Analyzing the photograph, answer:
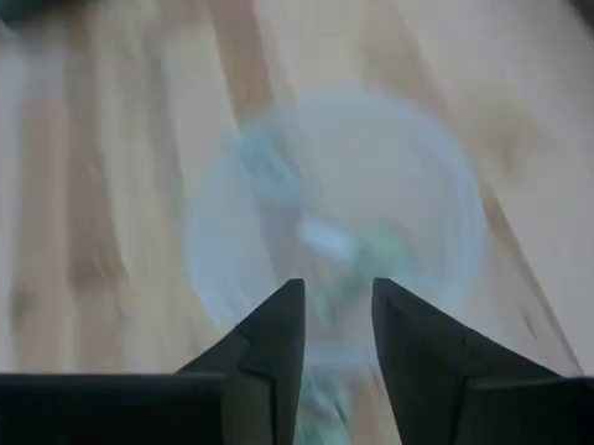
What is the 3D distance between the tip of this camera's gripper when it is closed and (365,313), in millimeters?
109

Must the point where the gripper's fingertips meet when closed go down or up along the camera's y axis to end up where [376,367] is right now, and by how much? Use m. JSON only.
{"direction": "down", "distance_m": 0.054}

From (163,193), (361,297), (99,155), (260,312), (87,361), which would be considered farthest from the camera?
(99,155)

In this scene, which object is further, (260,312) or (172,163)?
(172,163)

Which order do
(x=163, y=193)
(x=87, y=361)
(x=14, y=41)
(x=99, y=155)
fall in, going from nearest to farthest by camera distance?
(x=87, y=361) → (x=163, y=193) → (x=99, y=155) → (x=14, y=41)

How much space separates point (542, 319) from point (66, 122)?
344 mm

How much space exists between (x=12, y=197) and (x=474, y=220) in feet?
1.036

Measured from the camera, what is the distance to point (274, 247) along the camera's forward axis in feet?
0.773

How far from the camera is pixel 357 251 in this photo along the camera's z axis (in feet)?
0.733

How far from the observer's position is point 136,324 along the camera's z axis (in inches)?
9.36

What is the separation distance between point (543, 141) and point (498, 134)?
24 millimetres

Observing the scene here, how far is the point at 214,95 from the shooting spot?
0.287 meters

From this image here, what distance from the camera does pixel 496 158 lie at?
0.736 feet

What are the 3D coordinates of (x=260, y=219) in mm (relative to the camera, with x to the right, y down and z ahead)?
(-22, -2, 244)

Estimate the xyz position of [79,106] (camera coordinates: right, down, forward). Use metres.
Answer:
(-0.170, -0.090, 0.314)

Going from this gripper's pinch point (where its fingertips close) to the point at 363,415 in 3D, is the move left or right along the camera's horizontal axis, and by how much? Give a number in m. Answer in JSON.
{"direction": "right", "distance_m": 0.021}

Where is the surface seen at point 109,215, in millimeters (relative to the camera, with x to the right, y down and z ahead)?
(-126, -5, 270)

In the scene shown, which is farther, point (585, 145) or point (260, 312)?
point (585, 145)

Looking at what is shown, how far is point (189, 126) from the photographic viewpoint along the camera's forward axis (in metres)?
0.282

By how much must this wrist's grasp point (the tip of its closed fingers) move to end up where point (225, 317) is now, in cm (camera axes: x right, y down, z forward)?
(-5.2, 3.4, 11.8)

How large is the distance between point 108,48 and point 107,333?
0.232 metres

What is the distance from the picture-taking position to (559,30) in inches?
9.60

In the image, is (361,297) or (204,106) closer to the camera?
(361,297)

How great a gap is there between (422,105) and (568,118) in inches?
3.16

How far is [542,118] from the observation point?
227 millimetres

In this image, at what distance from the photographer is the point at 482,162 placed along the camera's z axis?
0.226 metres

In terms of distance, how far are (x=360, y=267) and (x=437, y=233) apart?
4.6 centimetres
